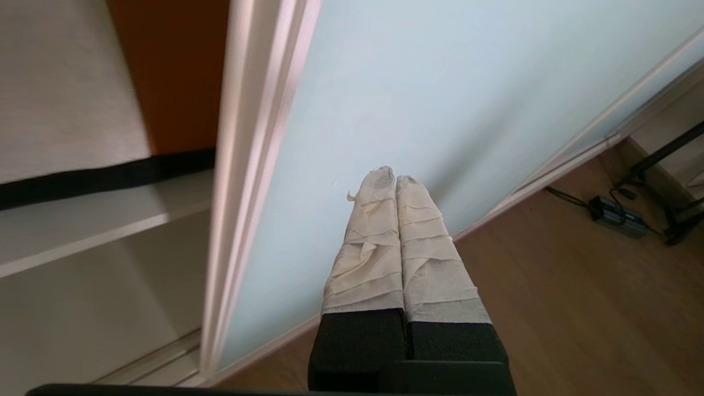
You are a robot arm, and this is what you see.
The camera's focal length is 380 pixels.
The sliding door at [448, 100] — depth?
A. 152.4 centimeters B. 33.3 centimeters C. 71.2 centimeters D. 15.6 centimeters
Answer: B.
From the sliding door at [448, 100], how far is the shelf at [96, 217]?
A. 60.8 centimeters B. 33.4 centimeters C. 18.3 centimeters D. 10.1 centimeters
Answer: B.
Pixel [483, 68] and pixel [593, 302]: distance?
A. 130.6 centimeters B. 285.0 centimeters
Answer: A.
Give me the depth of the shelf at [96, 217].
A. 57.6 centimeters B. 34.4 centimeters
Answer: B.
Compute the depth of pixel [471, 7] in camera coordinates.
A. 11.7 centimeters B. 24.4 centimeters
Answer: B.
